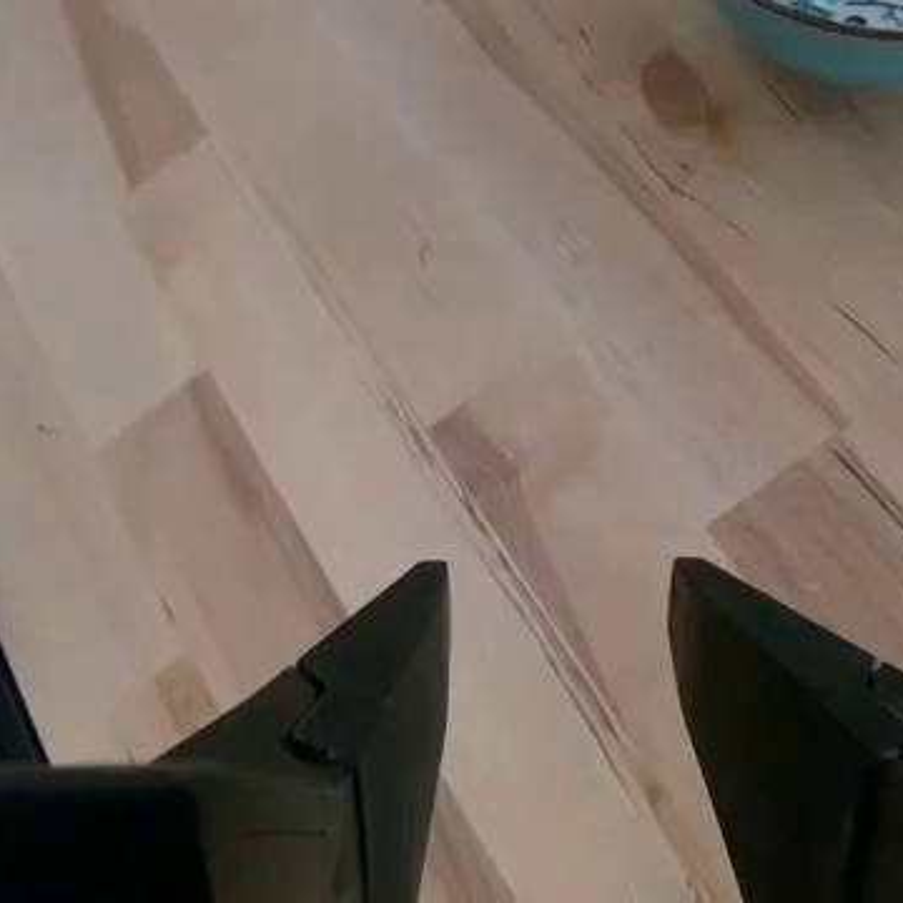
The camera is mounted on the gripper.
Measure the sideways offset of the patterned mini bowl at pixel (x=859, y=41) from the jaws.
Right: 6.4 centimeters
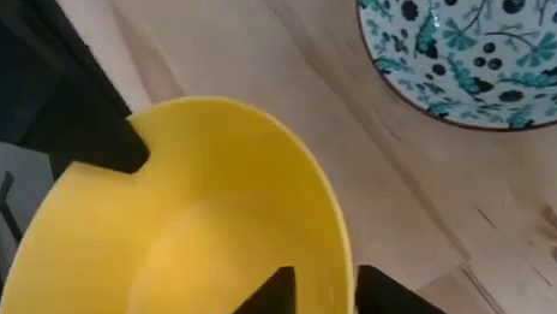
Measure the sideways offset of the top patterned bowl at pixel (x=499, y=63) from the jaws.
Right: 8.6 centimeters
